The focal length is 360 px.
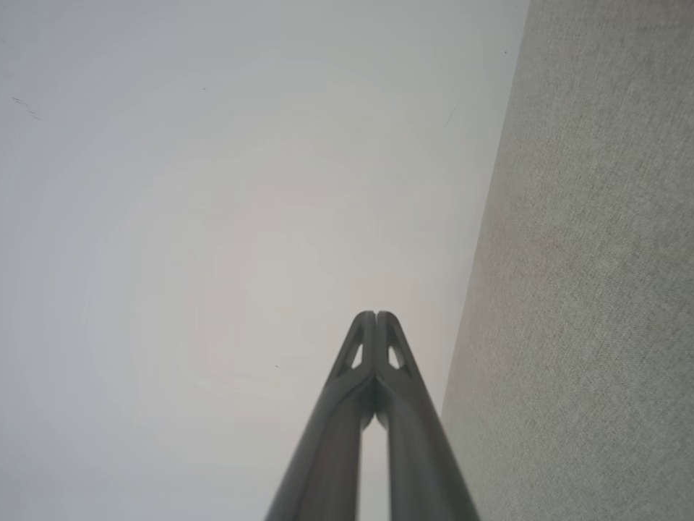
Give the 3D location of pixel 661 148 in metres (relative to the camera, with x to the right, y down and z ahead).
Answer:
(0.133, -0.047, 0.140)

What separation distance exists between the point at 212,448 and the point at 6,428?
381 mm

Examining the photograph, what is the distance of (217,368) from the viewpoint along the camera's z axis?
2.163 feet

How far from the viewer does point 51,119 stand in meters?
0.482

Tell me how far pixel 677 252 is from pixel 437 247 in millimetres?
455

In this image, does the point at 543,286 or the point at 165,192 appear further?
the point at 165,192

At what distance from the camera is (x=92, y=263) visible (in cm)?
56.7

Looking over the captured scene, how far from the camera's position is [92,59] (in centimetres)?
45.5

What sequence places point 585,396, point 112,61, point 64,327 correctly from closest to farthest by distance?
point 585,396, point 112,61, point 64,327

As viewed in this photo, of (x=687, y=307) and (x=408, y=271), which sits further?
(x=408, y=271)

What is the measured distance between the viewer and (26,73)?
45.8 centimetres

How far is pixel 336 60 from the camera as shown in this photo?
48.0 centimetres

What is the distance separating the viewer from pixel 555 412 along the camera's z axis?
21.6 centimetres

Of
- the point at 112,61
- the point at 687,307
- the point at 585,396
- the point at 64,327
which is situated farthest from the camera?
the point at 64,327

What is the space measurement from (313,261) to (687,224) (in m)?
0.493

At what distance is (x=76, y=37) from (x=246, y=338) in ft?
1.565

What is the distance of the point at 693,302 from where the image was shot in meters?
0.125

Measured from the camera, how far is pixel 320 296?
61.0cm

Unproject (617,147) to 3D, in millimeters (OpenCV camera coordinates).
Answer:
(133, -56, 166)

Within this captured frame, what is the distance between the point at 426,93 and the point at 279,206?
0.269 m

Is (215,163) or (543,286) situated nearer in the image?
(543,286)

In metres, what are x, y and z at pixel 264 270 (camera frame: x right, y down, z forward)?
(-0.131, 0.017, 0.587)

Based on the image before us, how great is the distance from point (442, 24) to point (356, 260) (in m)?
0.352
